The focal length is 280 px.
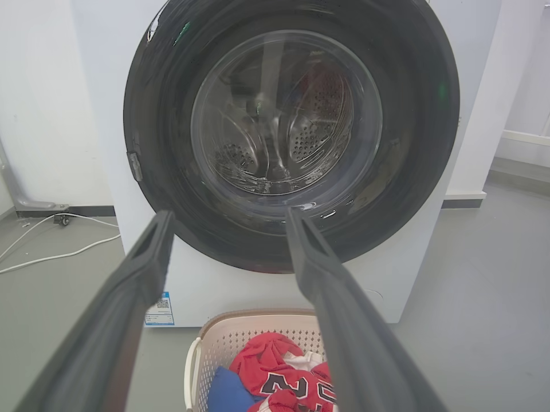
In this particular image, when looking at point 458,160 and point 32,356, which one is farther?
point 458,160

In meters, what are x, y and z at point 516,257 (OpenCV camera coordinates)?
(0.801, 0.170, 1.000)

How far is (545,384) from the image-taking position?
0.615 metres

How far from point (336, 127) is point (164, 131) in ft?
0.958

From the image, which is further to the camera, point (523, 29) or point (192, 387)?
point (523, 29)

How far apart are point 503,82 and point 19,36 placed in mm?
1671

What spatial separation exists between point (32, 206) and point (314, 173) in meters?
1.176

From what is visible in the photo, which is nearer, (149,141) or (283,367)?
(149,141)

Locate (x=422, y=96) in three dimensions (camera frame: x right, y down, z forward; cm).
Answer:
(20.5, -15.3, 40.8)

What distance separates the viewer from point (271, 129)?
0.499 m

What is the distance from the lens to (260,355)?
553 millimetres

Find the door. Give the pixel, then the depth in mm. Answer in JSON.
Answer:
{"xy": [423, 114], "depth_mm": 420}

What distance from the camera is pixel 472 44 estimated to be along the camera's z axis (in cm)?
42.1

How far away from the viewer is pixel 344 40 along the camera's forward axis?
0.384 meters

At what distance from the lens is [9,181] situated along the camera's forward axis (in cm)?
97.8

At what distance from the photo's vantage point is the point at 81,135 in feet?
3.132

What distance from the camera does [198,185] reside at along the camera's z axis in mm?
472

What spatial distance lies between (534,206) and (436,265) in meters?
0.742
